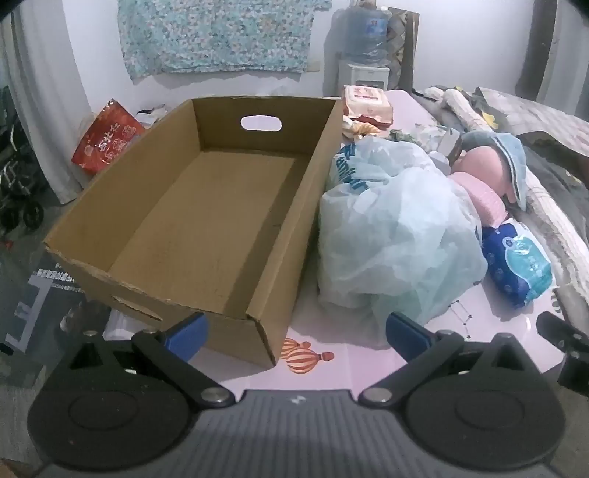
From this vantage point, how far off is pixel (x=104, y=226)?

0.287m.

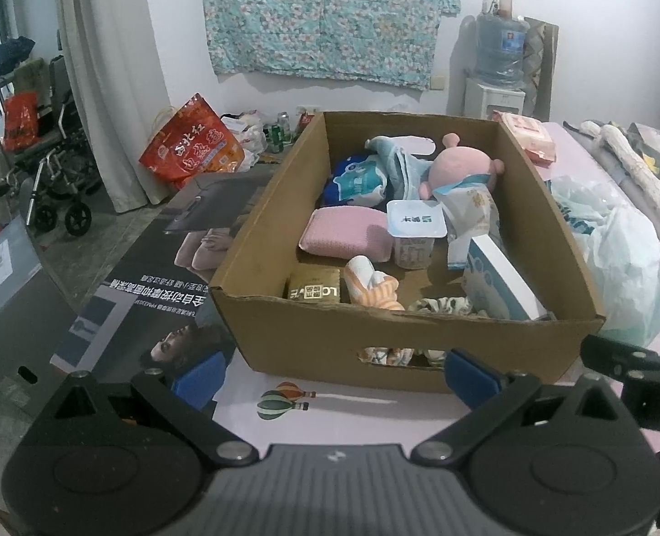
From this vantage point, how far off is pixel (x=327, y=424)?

0.275m.

